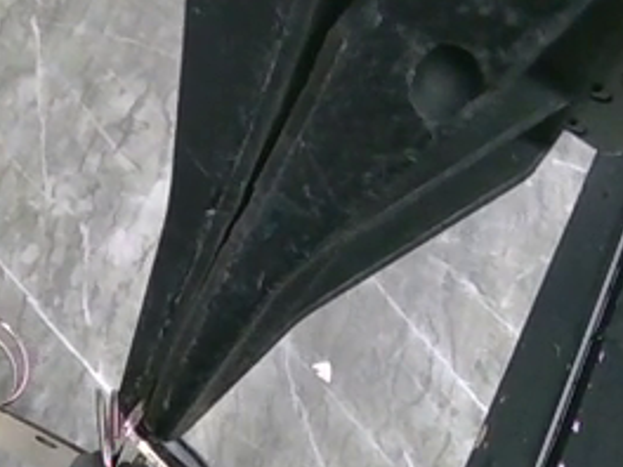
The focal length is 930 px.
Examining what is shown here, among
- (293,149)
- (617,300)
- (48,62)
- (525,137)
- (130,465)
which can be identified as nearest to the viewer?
(293,149)

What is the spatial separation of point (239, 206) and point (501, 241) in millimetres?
345

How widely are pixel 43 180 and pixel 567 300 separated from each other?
0.246 m

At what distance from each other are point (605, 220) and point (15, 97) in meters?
0.286

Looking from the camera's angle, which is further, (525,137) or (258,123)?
(525,137)

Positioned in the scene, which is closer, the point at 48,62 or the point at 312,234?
the point at 312,234

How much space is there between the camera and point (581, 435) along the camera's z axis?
42.1 centimetres

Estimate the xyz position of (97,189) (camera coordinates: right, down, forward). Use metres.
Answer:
(-0.093, -0.019, 0.401)

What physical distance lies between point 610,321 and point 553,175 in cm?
7.6

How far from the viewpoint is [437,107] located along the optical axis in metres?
0.103

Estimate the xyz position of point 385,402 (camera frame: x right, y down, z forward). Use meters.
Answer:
(0.031, 0.072, 0.400)

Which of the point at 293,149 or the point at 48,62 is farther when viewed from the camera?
the point at 48,62

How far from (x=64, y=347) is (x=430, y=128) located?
29.1 cm

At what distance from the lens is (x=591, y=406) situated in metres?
0.428

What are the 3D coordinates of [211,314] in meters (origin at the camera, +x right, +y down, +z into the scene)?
(-0.014, 0.011, 0.128)

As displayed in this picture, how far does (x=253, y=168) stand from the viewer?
0.117 m

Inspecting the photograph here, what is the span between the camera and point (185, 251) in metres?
0.127

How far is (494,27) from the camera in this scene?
9.4 centimetres

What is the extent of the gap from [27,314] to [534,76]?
0.280 meters

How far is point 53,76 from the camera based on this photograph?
418 millimetres

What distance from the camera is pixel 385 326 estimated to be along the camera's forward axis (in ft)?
1.363

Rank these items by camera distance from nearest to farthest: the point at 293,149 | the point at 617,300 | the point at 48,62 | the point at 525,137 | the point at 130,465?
the point at 293,149 → the point at 130,465 → the point at 525,137 → the point at 48,62 → the point at 617,300

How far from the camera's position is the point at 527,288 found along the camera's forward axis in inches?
17.56
